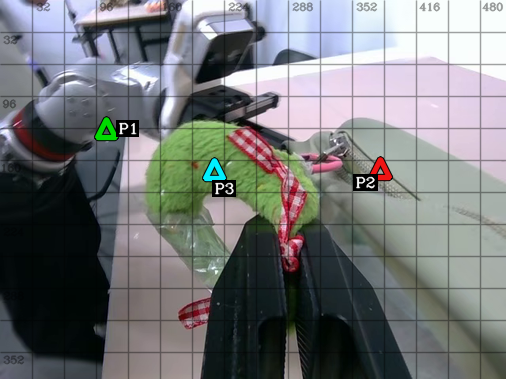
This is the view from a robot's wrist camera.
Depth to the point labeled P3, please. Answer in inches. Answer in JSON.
{"result_in": 3.7}
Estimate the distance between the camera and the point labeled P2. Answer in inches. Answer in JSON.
{"result_in": 5.0}
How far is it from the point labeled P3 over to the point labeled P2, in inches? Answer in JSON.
{"result_in": 2.9}
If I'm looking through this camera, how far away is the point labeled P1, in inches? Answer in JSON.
{"result_in": 10.2}
